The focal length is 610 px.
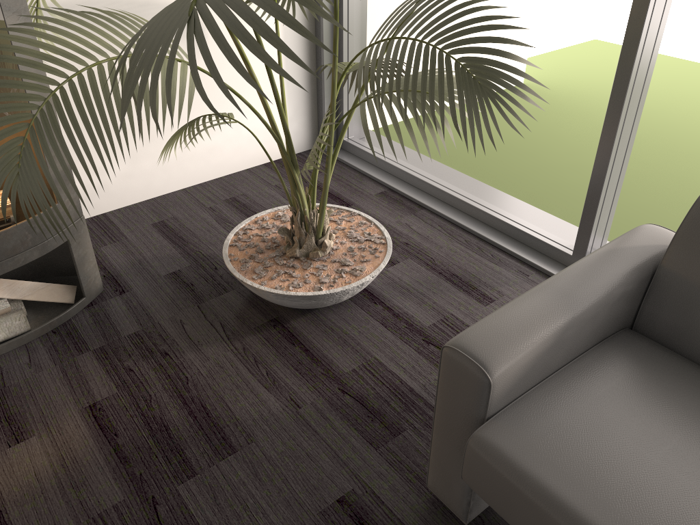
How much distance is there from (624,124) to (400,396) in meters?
1.19

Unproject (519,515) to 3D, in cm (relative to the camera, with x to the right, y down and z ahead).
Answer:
(33, 53, 116)

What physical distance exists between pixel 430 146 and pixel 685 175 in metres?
1.33

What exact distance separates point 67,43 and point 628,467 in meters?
1.57

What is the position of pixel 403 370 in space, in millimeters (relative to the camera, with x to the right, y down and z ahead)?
(173, 424, 1949)

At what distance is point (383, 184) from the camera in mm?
3045

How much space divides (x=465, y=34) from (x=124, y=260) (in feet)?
5.50

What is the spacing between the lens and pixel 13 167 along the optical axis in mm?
1438

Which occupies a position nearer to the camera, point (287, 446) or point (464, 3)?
point (464, 3)

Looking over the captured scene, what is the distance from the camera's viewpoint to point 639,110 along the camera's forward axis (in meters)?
2.10

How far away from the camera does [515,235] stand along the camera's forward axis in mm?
2571

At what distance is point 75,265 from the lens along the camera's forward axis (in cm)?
213

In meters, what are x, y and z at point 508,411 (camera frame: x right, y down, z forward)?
(0.33, 0.36, 1.27)

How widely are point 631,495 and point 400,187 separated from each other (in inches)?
80.0

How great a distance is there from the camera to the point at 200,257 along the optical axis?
2.50 m

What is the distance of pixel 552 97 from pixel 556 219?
5.73 ft

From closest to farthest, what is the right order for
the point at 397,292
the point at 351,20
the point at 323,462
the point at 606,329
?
1. the point at 606,329
2. the point at 323,462
3. the point at 397,292
4. the point at 351,20

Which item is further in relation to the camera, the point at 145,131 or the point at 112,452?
the point at 145,131

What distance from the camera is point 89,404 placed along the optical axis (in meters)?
1.83

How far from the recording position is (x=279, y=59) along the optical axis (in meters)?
2.04

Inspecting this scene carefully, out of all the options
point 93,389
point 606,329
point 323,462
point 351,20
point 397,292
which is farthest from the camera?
point 351,20

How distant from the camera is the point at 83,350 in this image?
2026 mm

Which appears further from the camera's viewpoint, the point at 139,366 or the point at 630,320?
the point at 139,366
